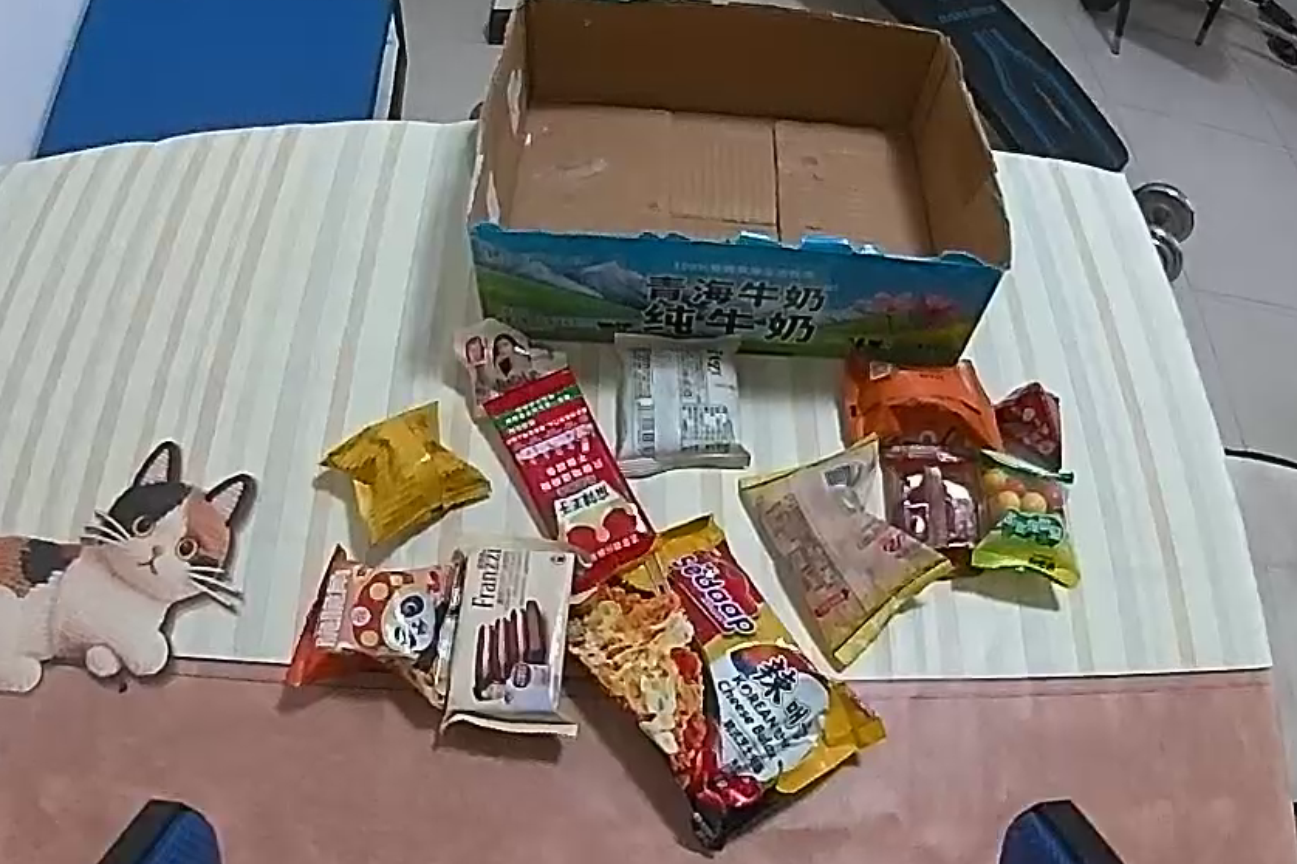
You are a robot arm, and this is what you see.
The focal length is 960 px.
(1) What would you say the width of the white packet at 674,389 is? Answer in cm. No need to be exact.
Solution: 7 centimeters
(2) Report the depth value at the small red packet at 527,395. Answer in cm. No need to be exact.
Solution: 57 centimeters
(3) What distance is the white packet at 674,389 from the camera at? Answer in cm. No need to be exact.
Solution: 57 centimeters
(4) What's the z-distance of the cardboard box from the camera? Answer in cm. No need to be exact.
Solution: 67 centimeters
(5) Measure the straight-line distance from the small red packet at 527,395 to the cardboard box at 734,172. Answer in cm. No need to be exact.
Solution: 25 centimeters
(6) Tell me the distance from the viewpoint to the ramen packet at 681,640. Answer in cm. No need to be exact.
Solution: 49 centimeters
